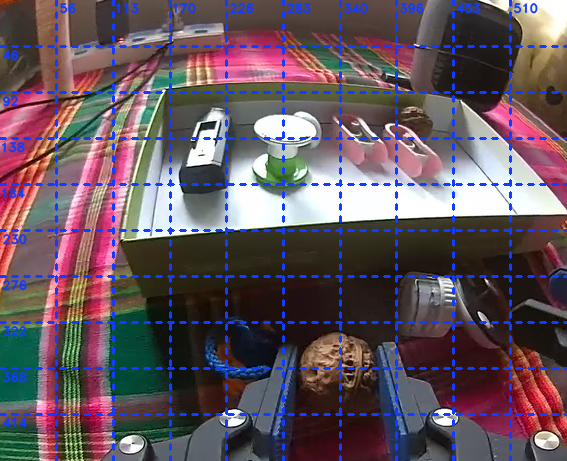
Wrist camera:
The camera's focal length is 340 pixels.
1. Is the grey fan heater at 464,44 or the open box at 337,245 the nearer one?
The open box
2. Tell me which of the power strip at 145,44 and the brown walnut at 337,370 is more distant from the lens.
The power strip
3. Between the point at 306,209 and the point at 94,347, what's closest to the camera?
The point at 94,347
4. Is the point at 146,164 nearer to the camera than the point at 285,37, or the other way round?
The point at 146,164
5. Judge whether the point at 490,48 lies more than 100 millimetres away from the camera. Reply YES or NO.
YES
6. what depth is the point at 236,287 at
About 147 millimetres
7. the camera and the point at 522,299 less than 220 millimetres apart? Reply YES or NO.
YES
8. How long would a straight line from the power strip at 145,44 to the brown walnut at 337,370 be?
About 429 millimetres
